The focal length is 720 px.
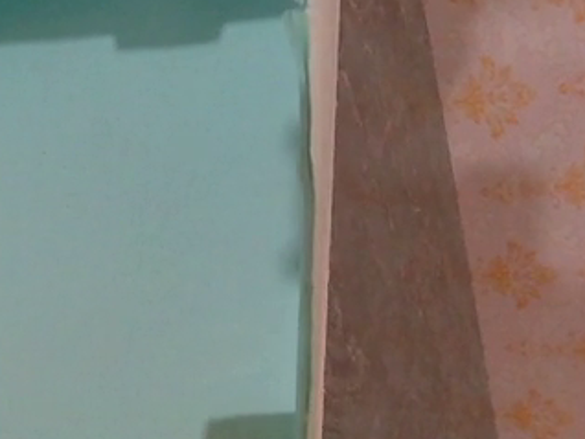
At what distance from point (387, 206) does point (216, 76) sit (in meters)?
0.300

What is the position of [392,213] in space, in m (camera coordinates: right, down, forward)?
(0.058, -0.003, 0.414)

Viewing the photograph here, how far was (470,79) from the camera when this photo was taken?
492mm

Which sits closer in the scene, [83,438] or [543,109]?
[83,438]

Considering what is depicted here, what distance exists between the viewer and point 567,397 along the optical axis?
0.587 m

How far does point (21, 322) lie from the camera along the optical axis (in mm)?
115

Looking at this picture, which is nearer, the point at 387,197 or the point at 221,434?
the point at 221,434

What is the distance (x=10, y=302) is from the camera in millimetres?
116

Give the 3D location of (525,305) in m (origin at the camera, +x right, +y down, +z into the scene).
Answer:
(0.182, 0.068, 0.561)

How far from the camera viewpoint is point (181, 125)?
0.114 meters

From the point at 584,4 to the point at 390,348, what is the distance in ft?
0.801

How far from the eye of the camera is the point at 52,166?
118 mm

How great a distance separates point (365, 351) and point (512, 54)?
0.231m

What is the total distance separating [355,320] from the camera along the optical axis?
363mm

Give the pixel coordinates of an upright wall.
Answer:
(293, 258)

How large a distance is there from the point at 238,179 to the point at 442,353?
1.340 ft

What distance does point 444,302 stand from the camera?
0.499 m

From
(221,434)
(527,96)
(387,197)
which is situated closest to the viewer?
(221,434)
